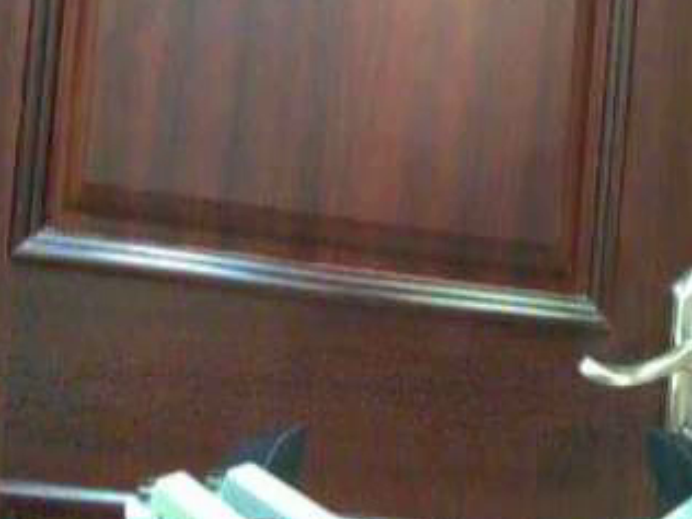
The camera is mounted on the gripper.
### depth from camera for the door @ 347,5
0.533 meters.

